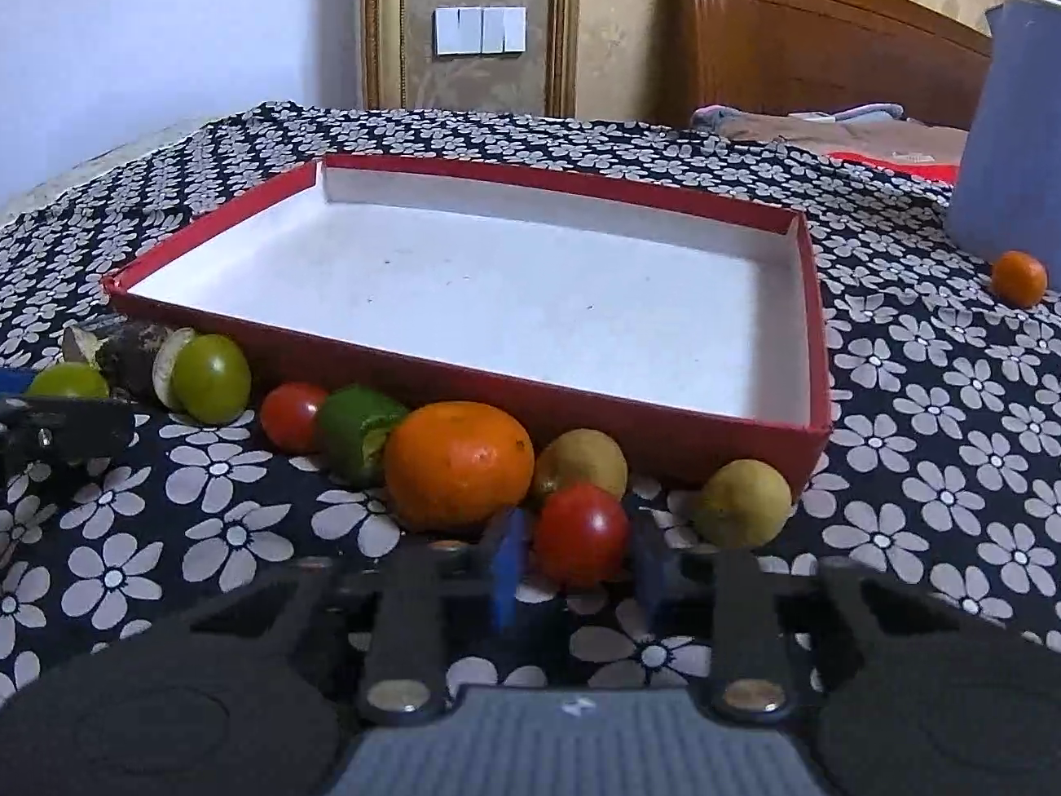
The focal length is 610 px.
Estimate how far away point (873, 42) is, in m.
1.34
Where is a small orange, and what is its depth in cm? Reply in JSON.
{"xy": [460, 462], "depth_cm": 16.5}
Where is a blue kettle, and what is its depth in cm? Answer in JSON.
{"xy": [1044, 148], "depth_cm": 34.5}
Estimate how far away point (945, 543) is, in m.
0.17
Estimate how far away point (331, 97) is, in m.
1.02
